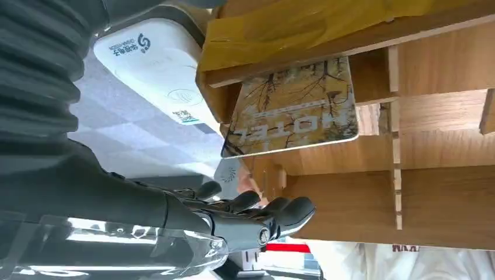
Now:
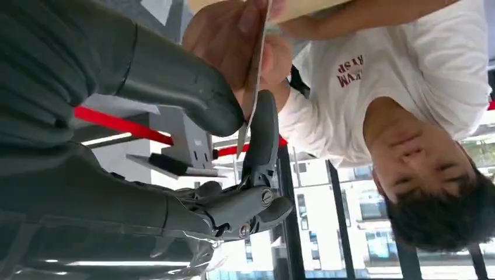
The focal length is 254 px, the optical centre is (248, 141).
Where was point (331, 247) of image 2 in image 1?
out of view
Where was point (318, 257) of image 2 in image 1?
out of view
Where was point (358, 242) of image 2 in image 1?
out of view
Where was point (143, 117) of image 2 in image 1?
[197, 178]
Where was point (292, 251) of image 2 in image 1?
out of view
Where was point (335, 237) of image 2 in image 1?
out of view
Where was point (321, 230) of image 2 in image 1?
out of view
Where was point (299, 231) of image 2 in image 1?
out of view
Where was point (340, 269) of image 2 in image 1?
out of view
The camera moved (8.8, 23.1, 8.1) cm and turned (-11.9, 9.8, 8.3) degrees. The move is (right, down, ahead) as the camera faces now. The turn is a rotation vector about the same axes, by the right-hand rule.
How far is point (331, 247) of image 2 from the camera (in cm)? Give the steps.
Same point in image 1: out of view, so can't triangulate
Depth ≈ 278.8 cm
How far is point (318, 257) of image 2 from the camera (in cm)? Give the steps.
Same point in image 1: out of view, so can't triangulate
Depth ≈ 280.4 cm
